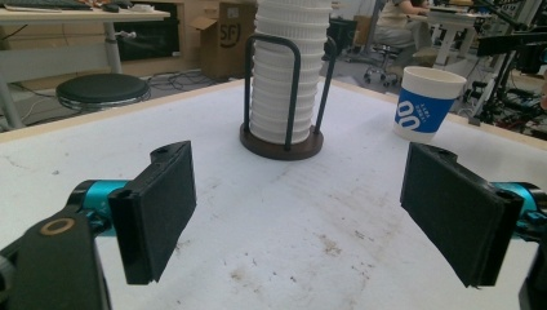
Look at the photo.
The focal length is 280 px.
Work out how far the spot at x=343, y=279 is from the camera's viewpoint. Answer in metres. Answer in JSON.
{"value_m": 0.19}
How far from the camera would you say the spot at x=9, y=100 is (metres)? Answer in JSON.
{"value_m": 1.31}
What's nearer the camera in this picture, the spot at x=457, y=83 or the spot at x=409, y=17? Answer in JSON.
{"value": "spot at x=457, y=83"}
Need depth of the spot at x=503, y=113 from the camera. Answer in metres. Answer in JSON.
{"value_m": 2.42}
